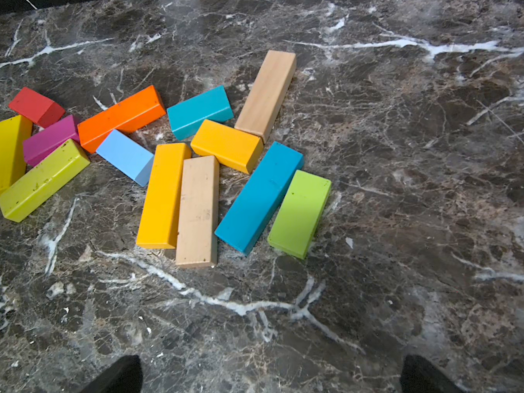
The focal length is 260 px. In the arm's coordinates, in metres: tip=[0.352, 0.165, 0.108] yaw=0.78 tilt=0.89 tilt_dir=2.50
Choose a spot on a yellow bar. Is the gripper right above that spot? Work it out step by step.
Yellow bar: at (160, 218)
Going straight down, the gripper lands at: (295, 354)
Error right in the image ≈ -0.109 m
Error up in the image ≈ 0.095 m
Image right, in the arm's axes = (cos(yaw), sin(yaw)) = (cos(0.78), sin(0.78)) = (0.711, 0.703)
Image up, in the arm's axes = (-sin(yaw), cos(yaw)) = (-0.703, 0.711)
Move = error right * image right + error up * image up = -0.109 * (0.711, 0.703) + 0.095 * (-0.703, 0.711) = (-0.144, -0.009) m
New position = tip + move = (0.352, 0.165) + (-0.144, -0.009) = (0.208, 0.156) m
Distance to move = sqrt((-0.144)^2 + (-0.009)^2) = 0.144 m
Lined up (within 0.02 m)? 0.144 >= 0.02, so no
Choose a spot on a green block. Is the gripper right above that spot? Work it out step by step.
Green block: at (294, 226)
Going straight down, the gripper lands at: (295, 354)
Error right in the image ≈ 0.003 m
Error up in the image ≈ 0.081 m
Image right, in the arm's axes = (cos(yaw), sin(yaw)) = (cos(0.78), sin(0.78)) = (0.711, 0.703)
Image up, in the arm's axes = (-sin(yaw), cos(yaw)) = (-0.703, 0.711)
Move = error right * image right + error up * image up = 0.003 * (0.711, 0.703) + 0.081 * (-0.703, 0.711) = (-0.055, 0.060) m
New position = tip + move = (0.352, 0.165) + (-0.055, 0.060) = (0.297, 0.225) m
Distance to move = sqrt((-0.055)^2 + 0.060^2) = 0.081 m
Lined up (within 0.02 m)? 0.081 >= 0.02, so no
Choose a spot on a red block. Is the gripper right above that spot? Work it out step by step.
Red block: at (33, 105)
Going straight down, the gripper lands at: (295, 354)
Error right in the image ≈ -0.290 m
Error up in the image ≈ 0.237 m
Image right, in the arm's axes = (cos(yaw), sin(yaw)) = (cos(0.78), sin(0.78)) = (0.711, 0.703)
Image up, in the arm's axes = (-sin(yaw), cos(yaw)) = (-0.703, 0.711)
Move = error right * image right + error up * image up = -0.290 * (0.711, 0.703) + 0.237 * (-0.703, 0.711) = (-0.373, -0.035) m
New position = tip + move = (0.352, 0.165) + (-0.373, -0.035) = (-0.021, 0.130) m
Distance to move = sqrt((-0.373)^2 + (-0.035)^2) = 0.375 m
Lined up (within 0.02 m)? 0.375 >= 0.02, so no
